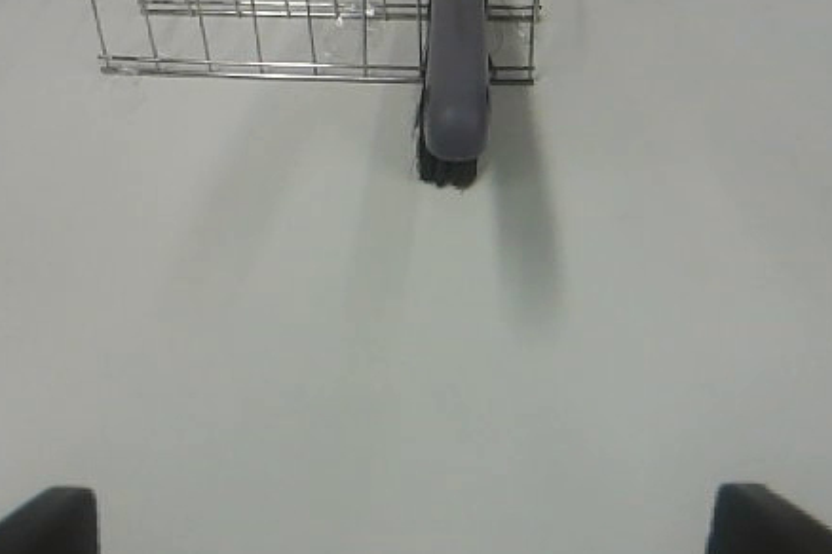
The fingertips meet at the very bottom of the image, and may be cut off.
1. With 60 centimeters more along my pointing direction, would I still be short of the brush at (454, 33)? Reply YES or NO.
NO
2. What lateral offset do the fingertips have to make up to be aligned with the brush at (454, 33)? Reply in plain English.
I'd say 3.6 centimeters to the right.
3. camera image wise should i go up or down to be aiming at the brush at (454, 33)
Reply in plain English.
That's a move up.
